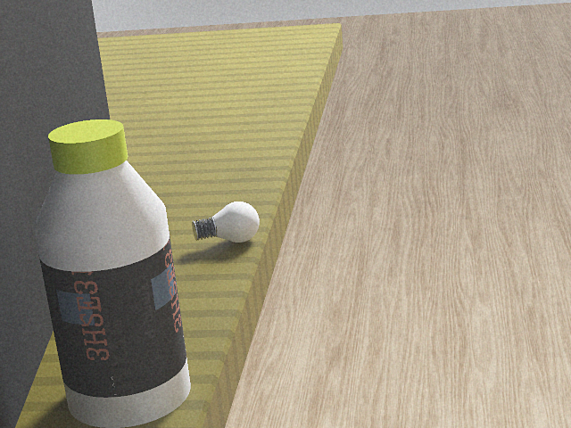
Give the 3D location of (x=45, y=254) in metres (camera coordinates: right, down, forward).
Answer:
(-0.096, 0.016, 0.436)

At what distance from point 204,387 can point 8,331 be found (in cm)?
8.8

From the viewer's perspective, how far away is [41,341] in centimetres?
52.0

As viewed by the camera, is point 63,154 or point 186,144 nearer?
point 63,154

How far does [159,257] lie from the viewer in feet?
1.453

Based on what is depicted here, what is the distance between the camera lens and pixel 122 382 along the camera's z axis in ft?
1.472

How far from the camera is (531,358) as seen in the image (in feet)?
6.498

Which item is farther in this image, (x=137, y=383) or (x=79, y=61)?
(x=79, y=61)

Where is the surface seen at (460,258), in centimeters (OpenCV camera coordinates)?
(38.8, 9.8, 240.6)

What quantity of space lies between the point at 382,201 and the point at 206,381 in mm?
2292

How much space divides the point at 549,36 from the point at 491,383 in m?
2.571

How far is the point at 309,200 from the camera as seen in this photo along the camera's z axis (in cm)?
281.5

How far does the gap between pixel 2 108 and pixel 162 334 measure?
12.9cm

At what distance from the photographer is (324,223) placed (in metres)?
2.662

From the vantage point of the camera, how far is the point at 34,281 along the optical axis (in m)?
0.516

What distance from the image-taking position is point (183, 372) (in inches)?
18.49

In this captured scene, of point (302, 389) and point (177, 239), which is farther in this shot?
point (302, 389)
